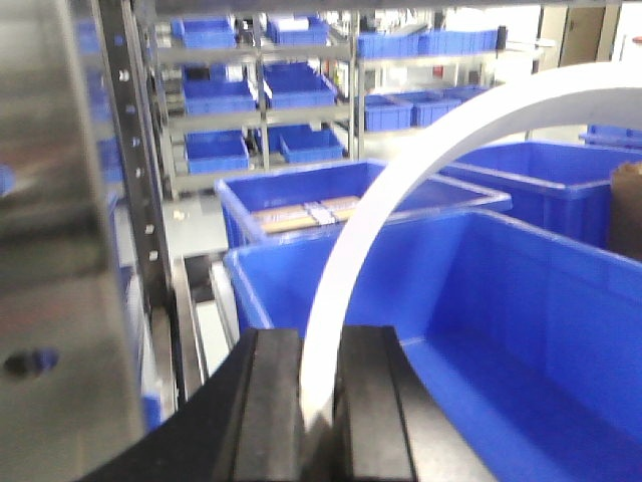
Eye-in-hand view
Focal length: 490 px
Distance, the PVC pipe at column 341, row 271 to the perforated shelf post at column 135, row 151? The direct distance between the PVC pipe at column 341, row 271 and the perforated shelf post at column 135, row 151 works out to 0.757m.
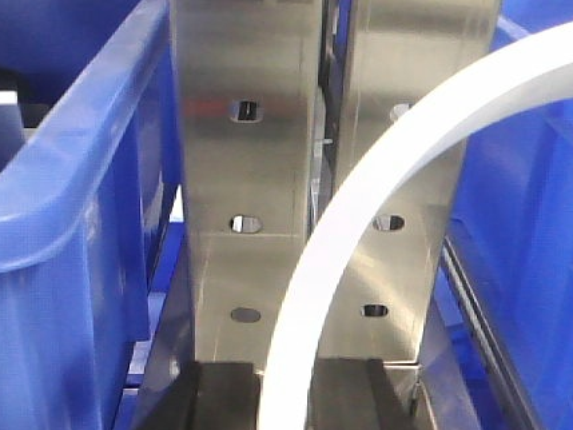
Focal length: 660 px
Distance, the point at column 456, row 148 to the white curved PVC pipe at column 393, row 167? The direct distance between the point at column 456, row 148 and the white curved PVC pipe at column 393, row 167 works out to 0.147m.
